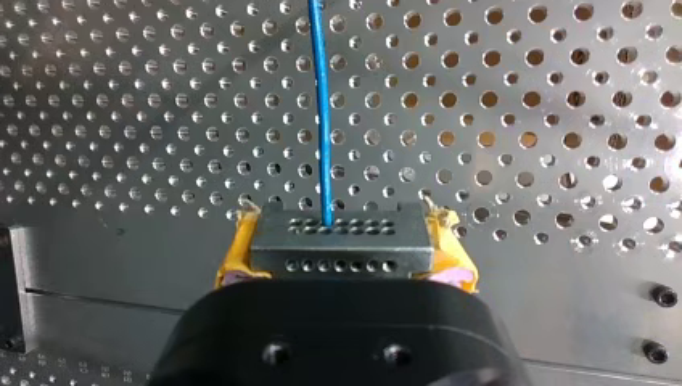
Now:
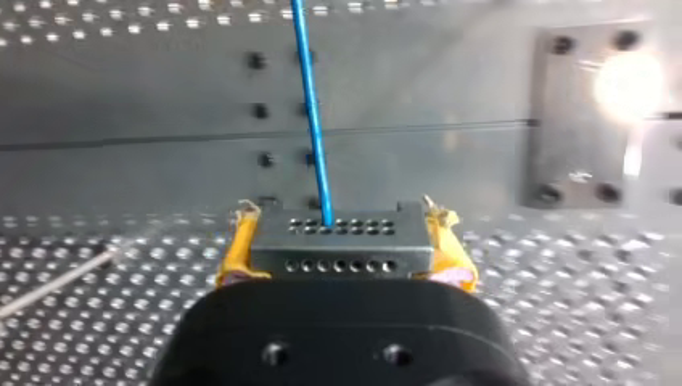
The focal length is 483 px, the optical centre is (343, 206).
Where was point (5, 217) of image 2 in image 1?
out of view
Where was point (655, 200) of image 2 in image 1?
out of view
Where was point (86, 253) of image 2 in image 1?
out of view
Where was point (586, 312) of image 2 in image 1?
out of view
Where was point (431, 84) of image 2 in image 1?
out of view
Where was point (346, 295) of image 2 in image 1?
on the gripper
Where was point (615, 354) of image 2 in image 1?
out of view
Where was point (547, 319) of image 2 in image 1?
out of view
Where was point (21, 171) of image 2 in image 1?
hidden
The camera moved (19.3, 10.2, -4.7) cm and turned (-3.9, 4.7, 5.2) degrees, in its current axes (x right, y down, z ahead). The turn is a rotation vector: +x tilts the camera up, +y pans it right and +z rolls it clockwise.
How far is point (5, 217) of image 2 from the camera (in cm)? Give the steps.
Match in image 1: out of view, so can't triangulate
Estimated depth ≈ 36.9 cm
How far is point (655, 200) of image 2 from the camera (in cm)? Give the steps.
Match in image 1: out of view, so can't triangulate
Estimated depth ≈ 28.6 cm
